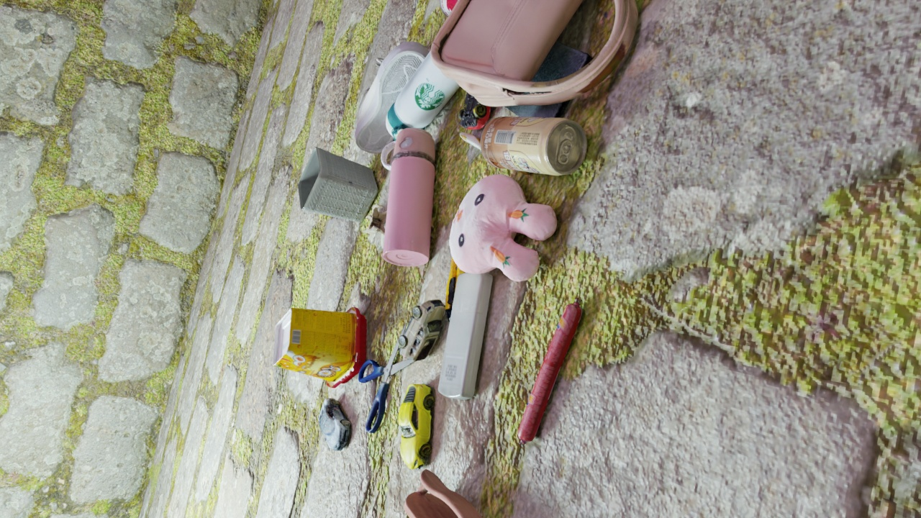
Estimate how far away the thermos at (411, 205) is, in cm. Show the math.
Edge pixels: (407, 128), (407, 266)
True span across the view ~ 20.1 cm
Span in pixels = 266 - 128 = 138 px
Focal length ~ 660 px
Distance = focal length * true span / span in pixels = 660 * 20.1 / 138 = 96.1 cm
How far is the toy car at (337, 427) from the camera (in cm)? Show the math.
Edge pixels: (324, 401), (345, 446)
True span across the view ~ 8.0 cm
Span in pixels = sqrt((345 - 324)**2 + (446 - 401)**2) = 50 px
Distance = focal length * true span / span in pixels = 660 * 8.0 / 50 = 105.6 cm
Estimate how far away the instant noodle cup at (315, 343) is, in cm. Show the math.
Edge pixels: (274, 347), (366, 347)
True span across the view ~ 14.7 cm
Span in pixels = 366 - 274 = 92 px
Distance = focal length * true span / span in pixels = 660 * 14.7 / 92 = 105.5 cm
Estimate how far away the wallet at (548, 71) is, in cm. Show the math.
Edge pixels: (580, 50), (530, 116)
True span across the view ~ 9.6 cm
Span in pixels = sqrt((580 - 530)**2 + (116 - 50)**2) = 83 px
Distance = focal length * true span / span in pixels = 660 * 9.6 / 83 = 76.3 cm
